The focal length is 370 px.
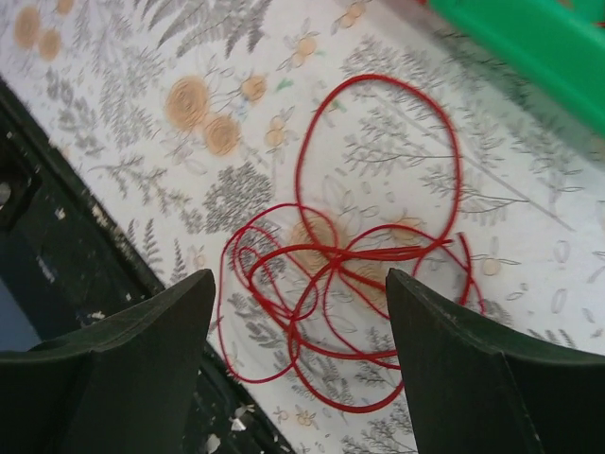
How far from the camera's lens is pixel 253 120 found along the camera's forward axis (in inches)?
9.89

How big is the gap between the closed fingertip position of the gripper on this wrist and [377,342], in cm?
9.5

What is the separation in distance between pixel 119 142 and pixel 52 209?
0.347 feet

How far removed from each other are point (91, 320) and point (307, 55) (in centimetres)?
27.8

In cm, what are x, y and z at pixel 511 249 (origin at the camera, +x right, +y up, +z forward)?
(10.9, -0.9, 19.1)

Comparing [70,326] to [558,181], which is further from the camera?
[70,326]

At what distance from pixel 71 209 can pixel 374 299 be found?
282mm

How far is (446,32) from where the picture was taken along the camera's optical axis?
8.02 inches

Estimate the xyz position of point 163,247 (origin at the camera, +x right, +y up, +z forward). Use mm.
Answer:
(-106, -12, 282)

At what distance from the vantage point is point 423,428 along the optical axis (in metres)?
0.104

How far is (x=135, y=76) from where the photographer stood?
29.4 centimetres

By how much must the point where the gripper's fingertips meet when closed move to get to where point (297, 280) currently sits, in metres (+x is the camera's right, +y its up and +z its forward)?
(-0.002, -0.012, 0.090)

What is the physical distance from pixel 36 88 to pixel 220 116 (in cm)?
21.4

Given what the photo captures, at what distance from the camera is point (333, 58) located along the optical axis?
0.230 m

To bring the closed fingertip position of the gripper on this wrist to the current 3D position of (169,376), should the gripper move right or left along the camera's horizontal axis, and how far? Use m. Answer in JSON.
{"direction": "left", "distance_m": 0.035}

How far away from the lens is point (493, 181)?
0.639 ft

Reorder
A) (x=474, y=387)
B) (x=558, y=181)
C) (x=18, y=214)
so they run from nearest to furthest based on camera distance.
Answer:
(x=474, y=387)
(x=558, y=181)
(x=18, y=214)

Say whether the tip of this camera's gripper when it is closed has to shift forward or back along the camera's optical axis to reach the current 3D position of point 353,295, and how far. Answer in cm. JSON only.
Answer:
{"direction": "forward", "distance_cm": 7.5}

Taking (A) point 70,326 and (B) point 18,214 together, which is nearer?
(A) point 70,326

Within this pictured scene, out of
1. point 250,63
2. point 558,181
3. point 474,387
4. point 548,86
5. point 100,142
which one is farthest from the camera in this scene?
point 100,142

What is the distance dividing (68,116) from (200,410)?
274 mm

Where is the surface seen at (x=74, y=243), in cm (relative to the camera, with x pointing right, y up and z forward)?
(-20.4, -1.1, 32.9)

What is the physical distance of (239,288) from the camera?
10.06 inches

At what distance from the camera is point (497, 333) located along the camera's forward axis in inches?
3.25

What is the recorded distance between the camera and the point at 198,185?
269mm
